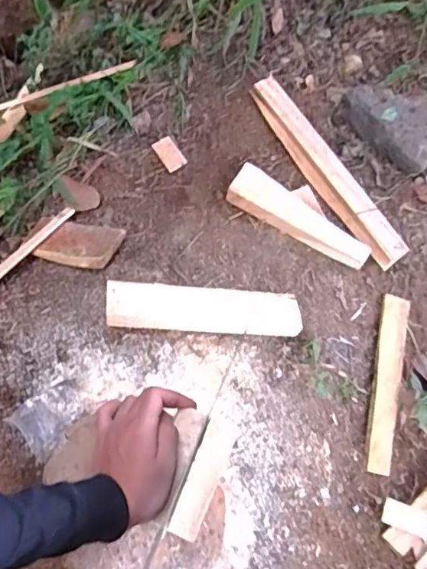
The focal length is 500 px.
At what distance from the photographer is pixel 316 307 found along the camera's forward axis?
2.680 feet

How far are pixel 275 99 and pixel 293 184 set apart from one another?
0.532ft

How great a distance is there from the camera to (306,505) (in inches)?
26.76

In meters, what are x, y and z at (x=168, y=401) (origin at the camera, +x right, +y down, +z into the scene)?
(-0.046, 0.119, 0.493)

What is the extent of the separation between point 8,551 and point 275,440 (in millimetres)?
437

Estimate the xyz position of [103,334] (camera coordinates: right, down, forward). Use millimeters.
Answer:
(-166, 77, 736)

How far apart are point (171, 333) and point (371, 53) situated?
0.666 metres

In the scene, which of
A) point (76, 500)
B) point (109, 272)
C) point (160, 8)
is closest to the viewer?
point (76, 500)

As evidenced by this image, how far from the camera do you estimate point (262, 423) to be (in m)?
0.703

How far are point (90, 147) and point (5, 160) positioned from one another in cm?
22.7

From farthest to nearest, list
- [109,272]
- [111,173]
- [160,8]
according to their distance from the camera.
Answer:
[160,8] > [111,173] > [109,272]

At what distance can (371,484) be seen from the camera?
2.534 ft

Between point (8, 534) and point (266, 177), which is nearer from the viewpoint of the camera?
point (8, 534)

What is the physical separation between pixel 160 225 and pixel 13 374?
34.5 centimetres

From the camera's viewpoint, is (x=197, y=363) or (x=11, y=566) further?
(x=197, y=363)

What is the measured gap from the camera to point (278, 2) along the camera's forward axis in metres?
1.029

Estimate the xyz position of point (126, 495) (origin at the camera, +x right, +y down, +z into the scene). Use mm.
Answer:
(-78, 189, 424)

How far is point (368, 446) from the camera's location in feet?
2.587

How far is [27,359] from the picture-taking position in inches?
28.06

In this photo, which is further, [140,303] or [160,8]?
[160,8]

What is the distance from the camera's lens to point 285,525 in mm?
654

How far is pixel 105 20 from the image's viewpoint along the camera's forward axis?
1099 millimetres

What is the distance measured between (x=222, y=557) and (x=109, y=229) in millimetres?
553
